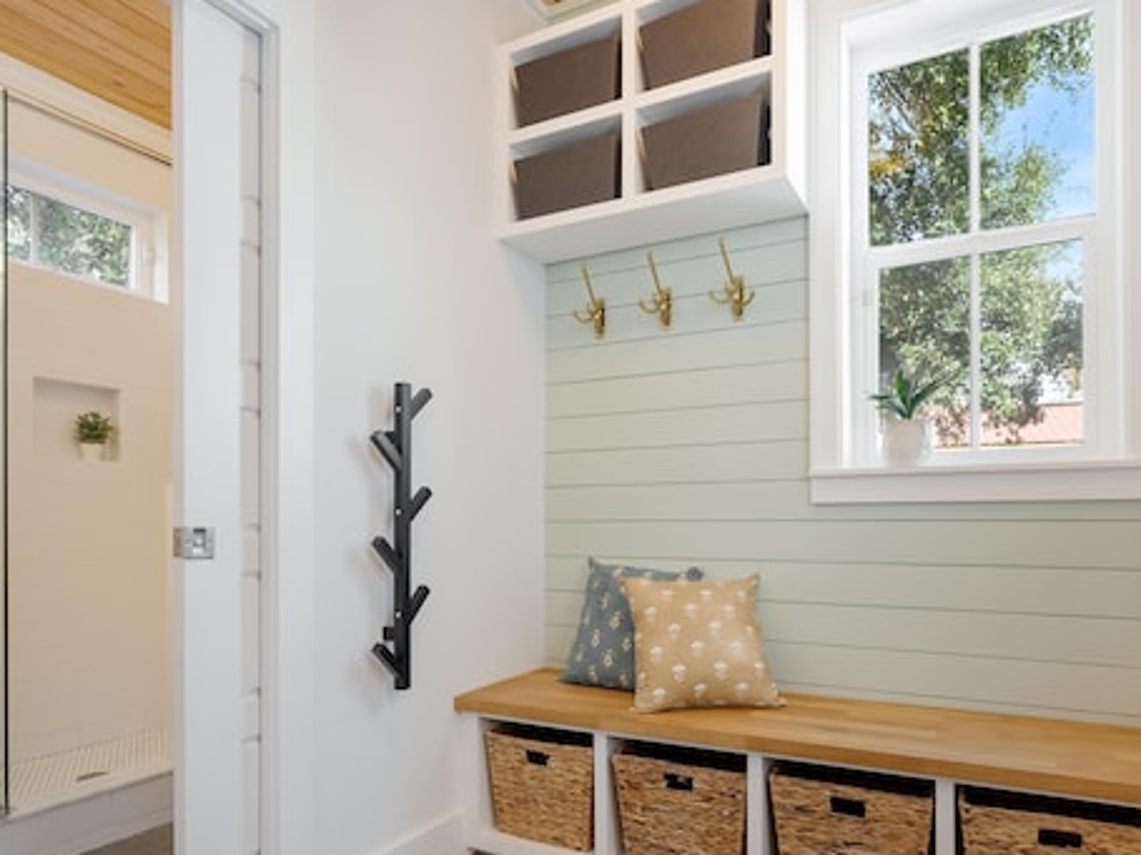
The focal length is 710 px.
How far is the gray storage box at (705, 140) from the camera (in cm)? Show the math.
Edges: (640, 159), (770, 126)
Physical span: about 38.3 cm
Span in the image = sqrt((770 - 640)^2 + (159 - 126)^2) = 134 px
Distance = focal length * physical span / span in the image = 710 * 38.3 / 134 = 202.9 cm
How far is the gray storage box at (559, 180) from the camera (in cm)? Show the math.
Edges: (510, 188), (621, 162)
Physical span: about 36.0 cm
Span in the image = sqrt((621 - 510)^2 + (188 - 162)^2) = 114 px
Distance = focal length * physical span / span in the image = 710 * 36.0 / 114 = 224.2 cm
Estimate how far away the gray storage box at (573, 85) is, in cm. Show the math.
Edges: (512, 97), (621, 63)
Physical span: about 36.5 cm
Span in the image = sqrt((621 - 512)^2 + (97 - 63)^2) = 114 px
Distance = focal length * physical span / span in the image = 710 * 36.5 / 114 = 227.3 cm
